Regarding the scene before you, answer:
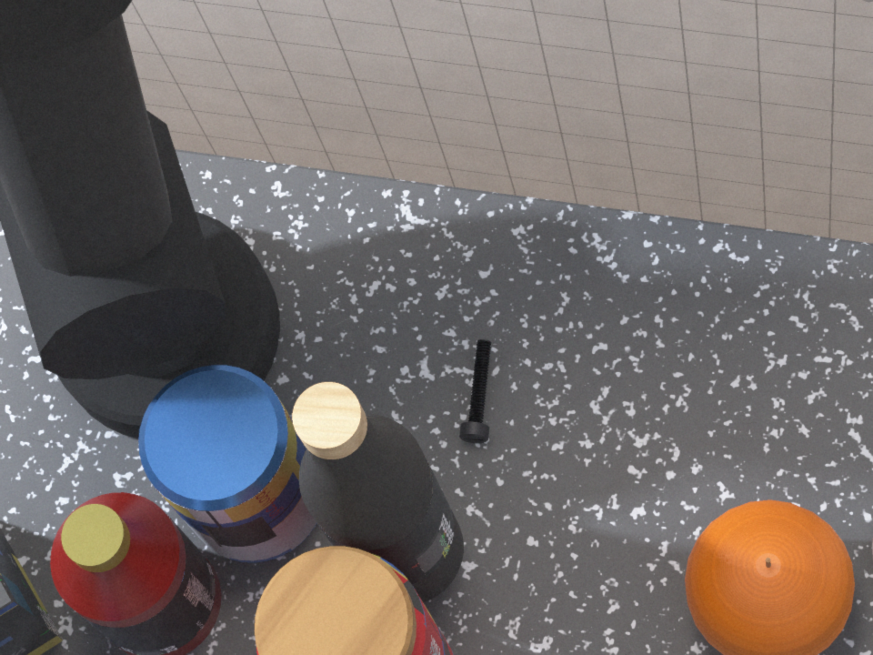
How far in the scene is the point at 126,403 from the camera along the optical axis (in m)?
1.31

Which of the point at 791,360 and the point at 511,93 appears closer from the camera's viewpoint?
the point at 791,360

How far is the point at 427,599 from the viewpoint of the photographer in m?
1.28

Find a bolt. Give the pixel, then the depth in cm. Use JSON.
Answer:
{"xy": [477, 398], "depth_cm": 130.6}

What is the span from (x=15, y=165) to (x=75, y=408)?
11.58 inches

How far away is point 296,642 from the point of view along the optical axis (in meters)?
1.14

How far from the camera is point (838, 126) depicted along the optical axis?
4.986 ft

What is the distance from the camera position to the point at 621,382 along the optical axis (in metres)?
1.31

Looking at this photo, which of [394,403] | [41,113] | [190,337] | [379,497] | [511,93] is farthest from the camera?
[511,93]

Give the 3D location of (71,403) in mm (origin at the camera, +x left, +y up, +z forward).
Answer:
(196, -41, 1349)

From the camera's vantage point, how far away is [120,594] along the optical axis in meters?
1.20

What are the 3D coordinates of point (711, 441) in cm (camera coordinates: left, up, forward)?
(-14.2, -5.9, 129.2)

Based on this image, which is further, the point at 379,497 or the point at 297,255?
the point at 297,255

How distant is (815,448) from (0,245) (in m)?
0.46

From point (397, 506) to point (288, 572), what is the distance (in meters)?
0.06

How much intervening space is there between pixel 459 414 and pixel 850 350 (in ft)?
0.68

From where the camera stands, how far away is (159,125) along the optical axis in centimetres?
123.5

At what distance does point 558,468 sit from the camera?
1299 mm
